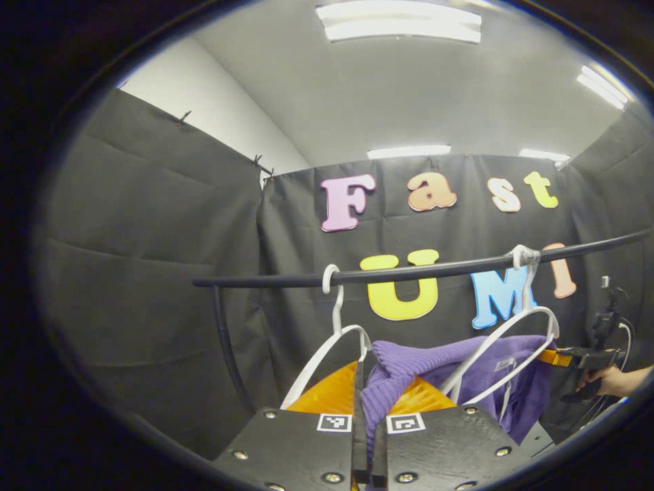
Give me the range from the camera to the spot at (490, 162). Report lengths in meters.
0.902
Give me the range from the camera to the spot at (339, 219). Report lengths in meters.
1.057
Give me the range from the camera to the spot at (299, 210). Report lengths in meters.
1.154
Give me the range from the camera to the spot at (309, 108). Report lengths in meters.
1.938
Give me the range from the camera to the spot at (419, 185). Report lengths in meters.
0.997
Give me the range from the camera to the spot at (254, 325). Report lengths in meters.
0.933
